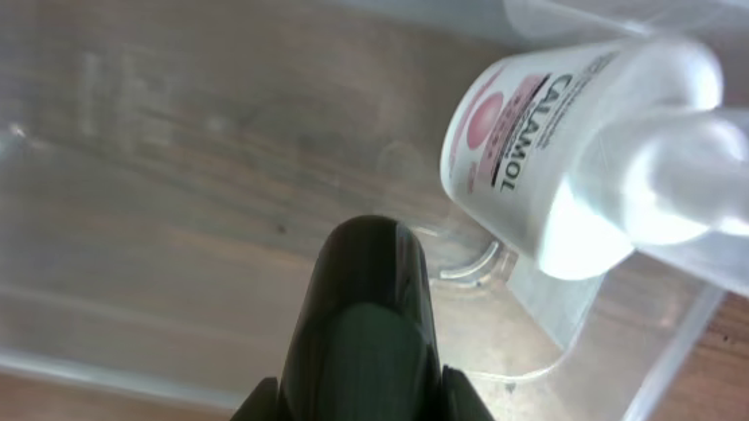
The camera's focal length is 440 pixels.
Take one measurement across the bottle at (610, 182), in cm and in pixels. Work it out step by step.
True size ≈ 5.8 cm
Opposite edges: (600, 273), (626, 41)
Apparent size = √((626 − 600)² + (273 − 41)²) = 233 px
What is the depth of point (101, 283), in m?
0.22
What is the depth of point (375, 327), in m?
0.08
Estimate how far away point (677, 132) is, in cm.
8.7
